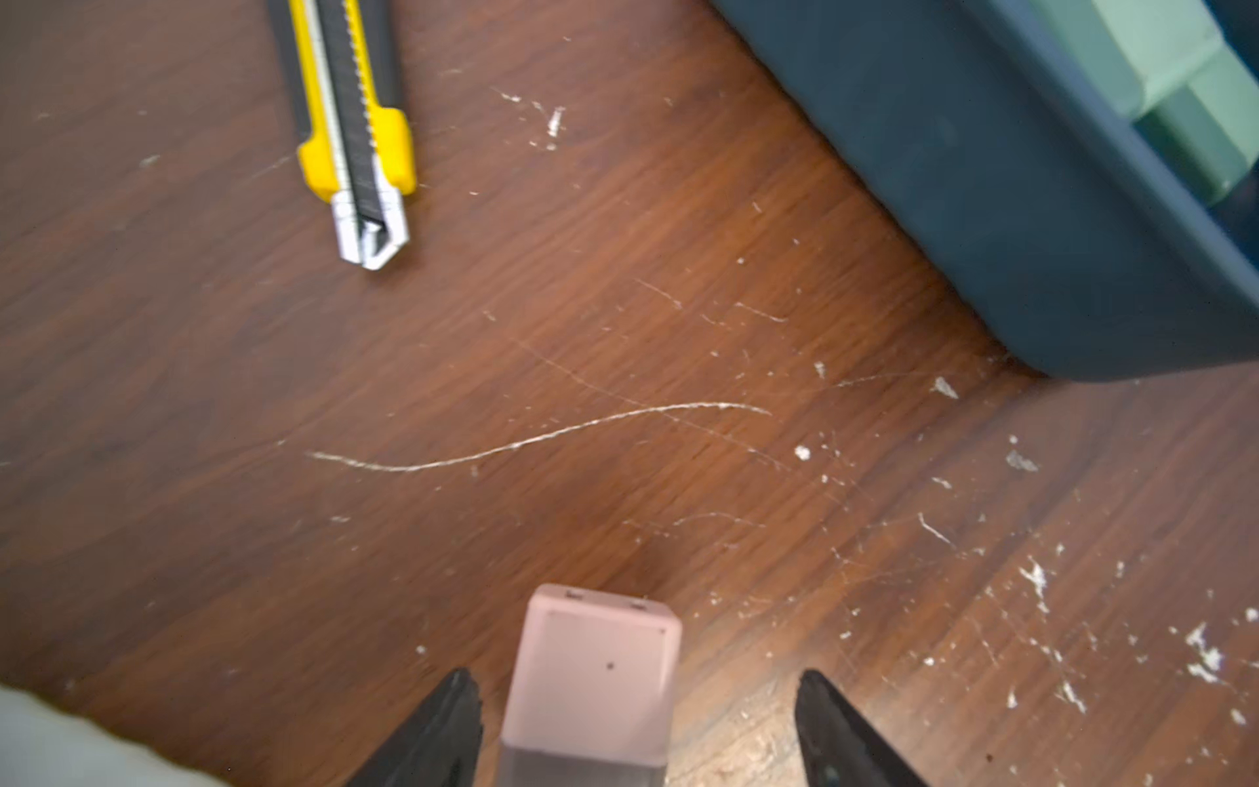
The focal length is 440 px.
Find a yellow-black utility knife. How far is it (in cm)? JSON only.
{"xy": [353, 136], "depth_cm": 12.9}
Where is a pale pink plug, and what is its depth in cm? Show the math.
Pixel: (593, 688)
Endpoints: (511, 683), (672, 701)
Span in pixels = √((672 - 511)² + (701 - 683)²) = 162 px
Actual span ≈ 3.8 cm
Depth = focal length × actual span / span in pixels = 440 × 3.8 / 162 = 10.3 cm
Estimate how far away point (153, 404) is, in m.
0.127
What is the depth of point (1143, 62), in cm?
11.1
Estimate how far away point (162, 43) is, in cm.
13.9
